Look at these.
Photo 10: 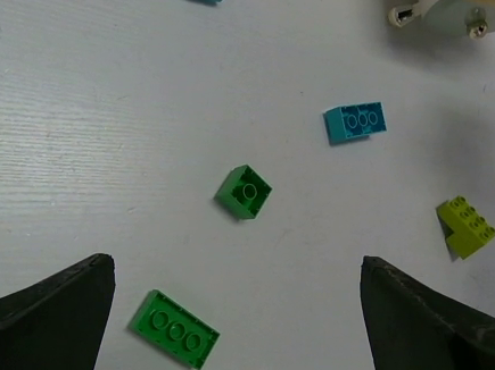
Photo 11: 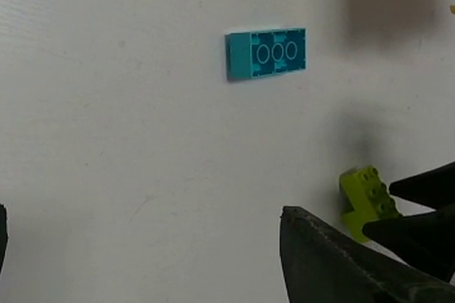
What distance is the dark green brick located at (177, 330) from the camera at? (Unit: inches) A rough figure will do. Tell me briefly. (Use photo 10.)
The camera is separated from the dark green brick located at (177, 330) by 13 in.
